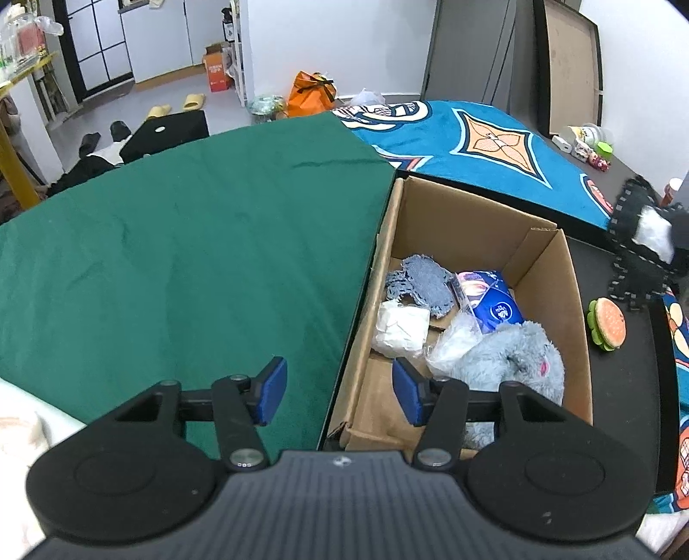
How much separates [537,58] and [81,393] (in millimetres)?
1014

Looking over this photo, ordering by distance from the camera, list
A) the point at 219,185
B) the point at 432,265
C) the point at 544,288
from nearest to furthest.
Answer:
the point at 544,288 → the point at 432,265 → the point at 219,185

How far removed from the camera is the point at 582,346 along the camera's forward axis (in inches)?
6.48

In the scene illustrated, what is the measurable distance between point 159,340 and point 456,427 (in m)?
0.275

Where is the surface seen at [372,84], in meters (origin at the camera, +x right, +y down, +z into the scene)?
(0.156, -0.976, 1.323)

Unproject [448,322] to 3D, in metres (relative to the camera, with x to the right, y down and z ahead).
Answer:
(0.091, 0.030, 0.261)

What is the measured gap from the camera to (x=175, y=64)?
1691mm

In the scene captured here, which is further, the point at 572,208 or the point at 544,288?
the point at 572,208

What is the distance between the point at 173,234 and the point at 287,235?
139 millimetres

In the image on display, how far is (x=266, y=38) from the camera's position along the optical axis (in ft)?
3.280

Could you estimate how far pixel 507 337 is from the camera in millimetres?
167

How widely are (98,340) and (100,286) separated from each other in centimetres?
7.3

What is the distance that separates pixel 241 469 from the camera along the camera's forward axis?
0.056 m

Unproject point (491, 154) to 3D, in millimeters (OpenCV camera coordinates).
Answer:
(249, -218, 453)

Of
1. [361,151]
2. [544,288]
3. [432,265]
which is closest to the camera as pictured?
[544,288]

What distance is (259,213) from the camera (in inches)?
14.03

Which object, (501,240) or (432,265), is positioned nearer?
(501,240)

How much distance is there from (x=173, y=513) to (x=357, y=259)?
29.2 centimetres

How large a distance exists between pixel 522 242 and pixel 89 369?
42.4cm

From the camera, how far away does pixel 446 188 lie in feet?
0.760

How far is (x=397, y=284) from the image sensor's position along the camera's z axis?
0.860 ft

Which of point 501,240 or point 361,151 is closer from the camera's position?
point 501,240

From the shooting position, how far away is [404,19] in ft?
3.514
